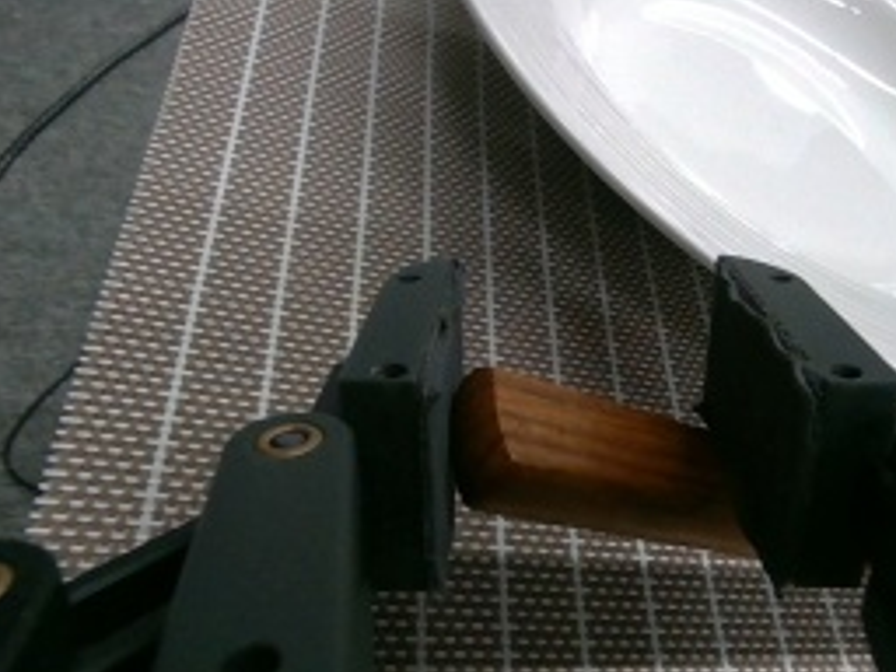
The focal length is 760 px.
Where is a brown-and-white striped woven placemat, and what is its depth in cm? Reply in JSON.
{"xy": [355, 152], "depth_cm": 15.4}
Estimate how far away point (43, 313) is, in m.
0.761
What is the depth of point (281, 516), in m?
0.063
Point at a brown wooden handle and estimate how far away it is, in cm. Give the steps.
Location: (579, 463)
Edge pixels: (593, 525), (617, 405)
Size in the image = √((617 − 593)² + (525 − 405)²) = 122 px
Actual size ≈ 1.6 cm
Depth = focal length × actual size / size in the image = 760 × 1.6 / 122 = 10.0 cm
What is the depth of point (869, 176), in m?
0.222
